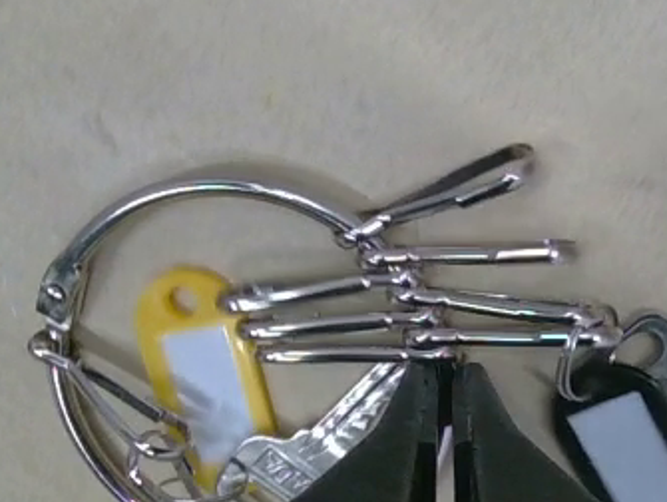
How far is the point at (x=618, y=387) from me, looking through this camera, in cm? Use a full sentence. The point at (x=618, y=387) appears at a camera distance of 13.6 centimetres.
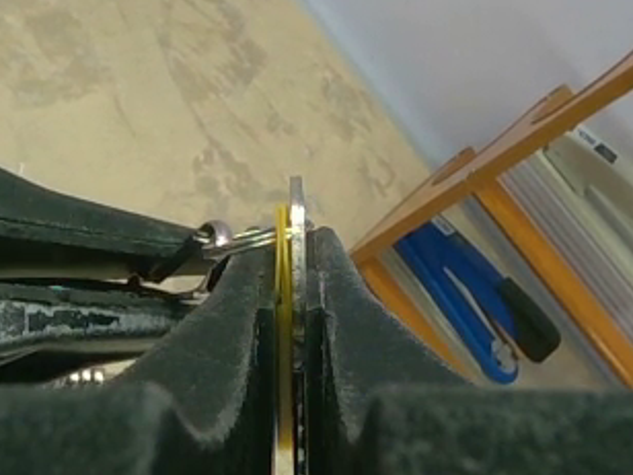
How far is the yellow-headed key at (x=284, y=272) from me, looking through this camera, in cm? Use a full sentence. The yellow-headed key at (x=284, y=272) appears at a camera distance of 11.9 centimetres.
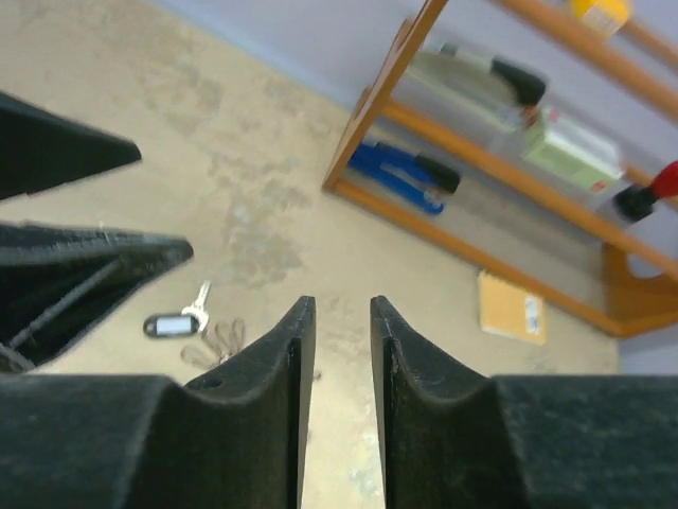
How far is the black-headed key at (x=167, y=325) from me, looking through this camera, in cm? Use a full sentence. The black-headed key at (x=167, y=325) appears at a camera distance of 38.7 centimetres.
